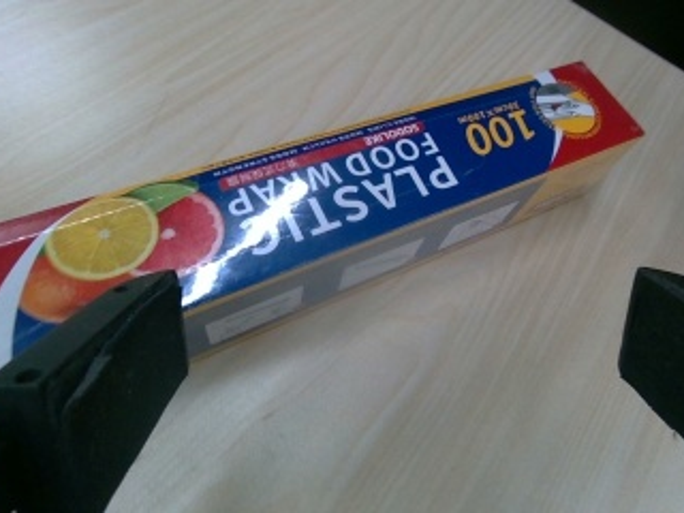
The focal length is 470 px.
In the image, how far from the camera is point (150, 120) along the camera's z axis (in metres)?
0.233

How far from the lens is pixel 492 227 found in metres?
0.222

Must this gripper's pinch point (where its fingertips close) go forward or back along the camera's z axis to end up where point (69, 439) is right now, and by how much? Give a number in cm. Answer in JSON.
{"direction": "back", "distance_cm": 5.4}

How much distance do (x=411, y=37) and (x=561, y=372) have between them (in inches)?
8.60

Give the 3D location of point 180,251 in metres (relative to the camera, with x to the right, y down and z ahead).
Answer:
(-0.050, -0.002, 0.147)

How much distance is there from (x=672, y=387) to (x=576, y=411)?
5.30 inches

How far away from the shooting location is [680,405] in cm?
7.6

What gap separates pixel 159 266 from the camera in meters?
0.144

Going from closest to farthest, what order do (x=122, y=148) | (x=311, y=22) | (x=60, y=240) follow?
(x=60, y=240) < (x=122, y=148) < (x=311, y=22)

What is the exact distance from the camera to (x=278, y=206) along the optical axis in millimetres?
160

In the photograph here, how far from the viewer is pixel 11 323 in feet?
0.425

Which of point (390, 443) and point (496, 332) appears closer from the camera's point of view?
point (390, 443)

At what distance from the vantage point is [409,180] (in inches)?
6.86

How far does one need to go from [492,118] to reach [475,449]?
0.137 metres

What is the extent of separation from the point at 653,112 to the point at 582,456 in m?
0.238

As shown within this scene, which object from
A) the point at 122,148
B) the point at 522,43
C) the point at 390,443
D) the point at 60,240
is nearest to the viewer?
the point at 60,240

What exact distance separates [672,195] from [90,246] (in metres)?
0.301

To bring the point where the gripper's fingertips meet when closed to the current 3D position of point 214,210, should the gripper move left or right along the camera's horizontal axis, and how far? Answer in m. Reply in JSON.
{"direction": "left", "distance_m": 0.055}

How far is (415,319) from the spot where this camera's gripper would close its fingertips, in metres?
0.096

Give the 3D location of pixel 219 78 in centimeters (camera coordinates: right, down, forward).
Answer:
(-6.6, -9.6, 25.2)

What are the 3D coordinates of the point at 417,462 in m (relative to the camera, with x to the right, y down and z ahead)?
(0.029, 0.080, 0.178)

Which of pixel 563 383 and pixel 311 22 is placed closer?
pixel 563 383

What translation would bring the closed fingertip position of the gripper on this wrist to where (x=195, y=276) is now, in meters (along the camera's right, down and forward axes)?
(-0.058, -0.001, 0.031)

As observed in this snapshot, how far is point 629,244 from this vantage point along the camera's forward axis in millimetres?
244

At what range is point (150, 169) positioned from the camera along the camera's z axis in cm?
22.0

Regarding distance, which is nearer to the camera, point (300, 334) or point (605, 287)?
point (300, 334)

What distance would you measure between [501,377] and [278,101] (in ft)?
0.585
